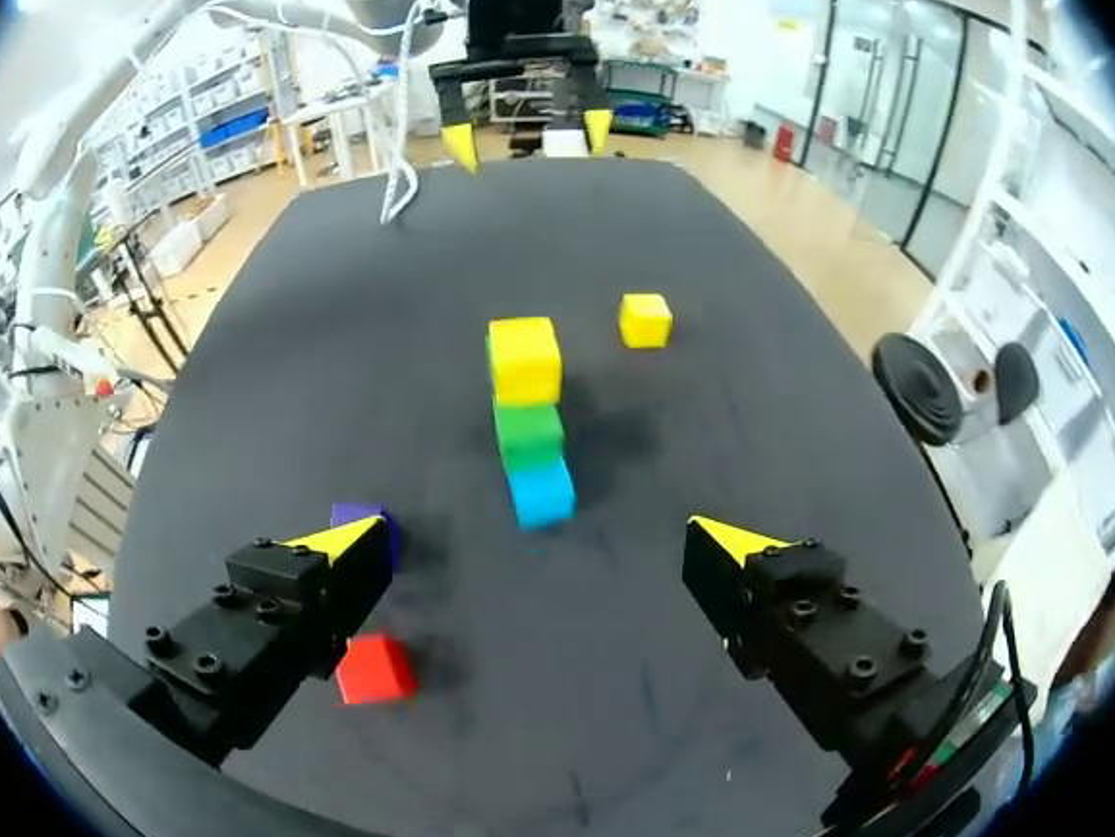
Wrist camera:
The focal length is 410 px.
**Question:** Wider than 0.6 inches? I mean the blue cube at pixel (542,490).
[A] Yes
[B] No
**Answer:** A

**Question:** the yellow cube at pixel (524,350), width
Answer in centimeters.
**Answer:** 3.1 centimeters

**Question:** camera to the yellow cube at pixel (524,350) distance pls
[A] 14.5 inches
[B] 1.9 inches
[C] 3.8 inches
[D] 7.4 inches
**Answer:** D

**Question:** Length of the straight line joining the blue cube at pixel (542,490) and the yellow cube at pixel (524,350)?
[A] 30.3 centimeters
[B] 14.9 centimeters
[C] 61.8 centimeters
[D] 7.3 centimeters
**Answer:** D

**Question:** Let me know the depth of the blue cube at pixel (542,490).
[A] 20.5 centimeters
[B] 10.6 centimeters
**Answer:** A

